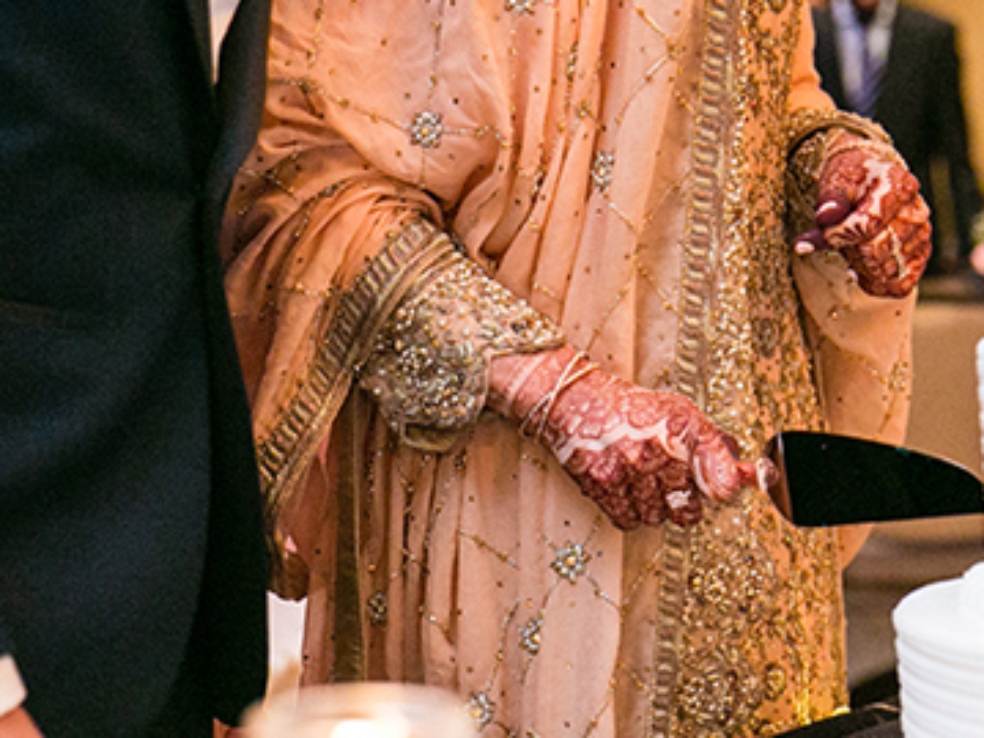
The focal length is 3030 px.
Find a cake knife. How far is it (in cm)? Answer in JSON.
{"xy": [862, 481], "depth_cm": 163.8}
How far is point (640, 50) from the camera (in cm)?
170.9
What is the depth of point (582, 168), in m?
1.70
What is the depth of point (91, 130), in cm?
141.6
